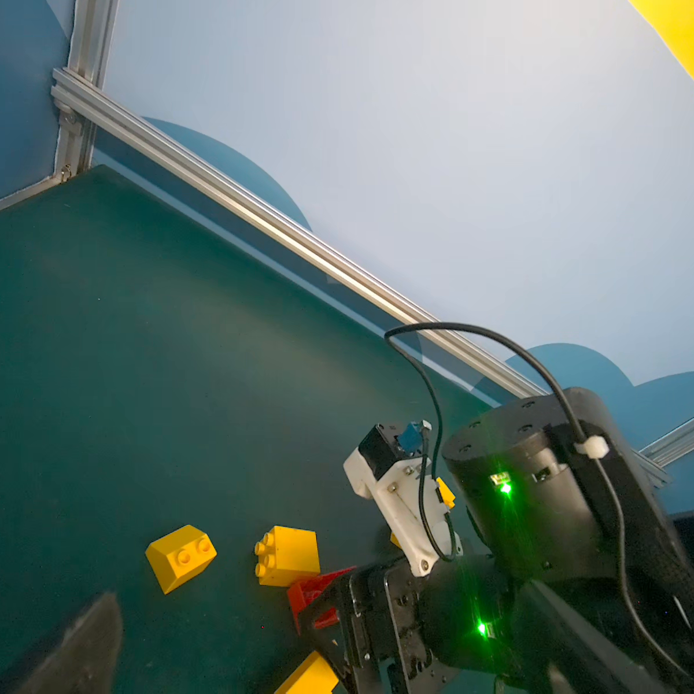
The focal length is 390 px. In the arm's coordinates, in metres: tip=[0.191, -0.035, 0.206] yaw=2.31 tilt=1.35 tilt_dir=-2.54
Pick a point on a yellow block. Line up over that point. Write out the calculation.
Yellow block: pixel (178, 555)
Where the gripper would land: below the picture
Offset right in the picture ≈ 0.005 m
Offset up in the picture ≈ 0.084 m
Picture right, in the arm's axes = (cos(yaw), sin(yaw)) = (cos(2.31), sin(2.31)) = (-0.674, 0.739)
Picture up, in the arm's axes = (-sin(yaw), cos(yaw)) = (-0.739, -0.674)
Move = offset right × picture right + offset up × picture up = 0.005 × (-0.674, 0.739) + 0.084 × (-0.739, -0.674) = (-0.065, -0.053) m
Goal = tip + move = (0.191, -0.035) + (-0.065, -0.053) = (0.126, -0.088) m
Distance to move = √((-0.065)² + (-0.053)²) = 0.084 m
Lined up already (within 0.02 m)? 0.084 ≥ 0.02, so no
